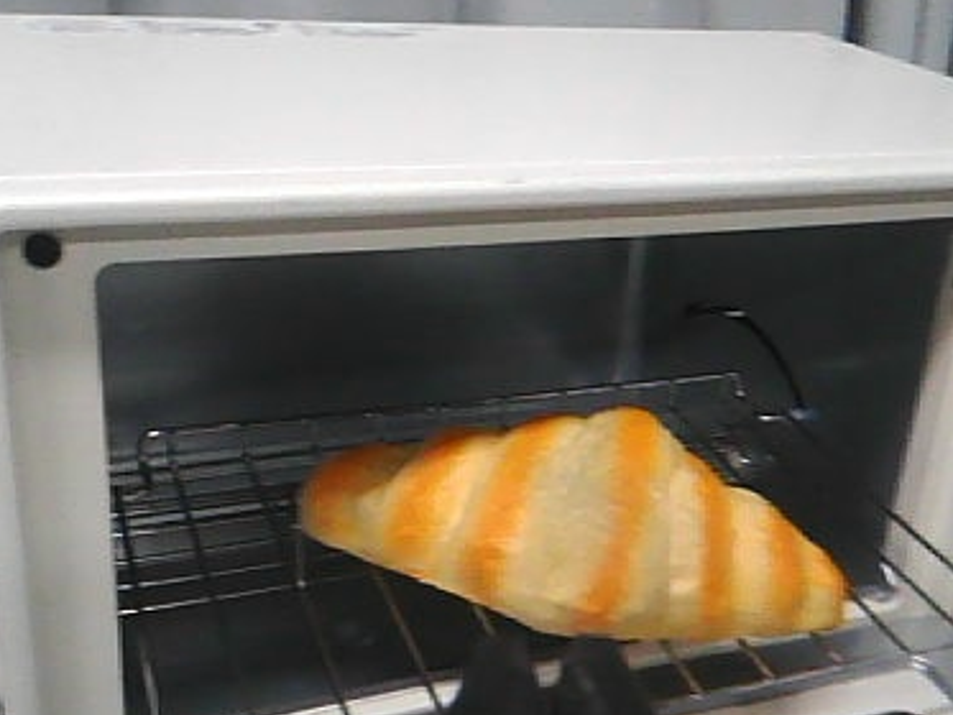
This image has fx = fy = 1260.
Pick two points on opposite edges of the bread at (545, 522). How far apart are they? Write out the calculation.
True size ≈ 14.5 cm
Endpoints: (302, 522), (788, 522)
Size in the image = 788 - 302 = 486 px
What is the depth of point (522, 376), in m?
0.529
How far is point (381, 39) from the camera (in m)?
0.443
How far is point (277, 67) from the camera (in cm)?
38.8
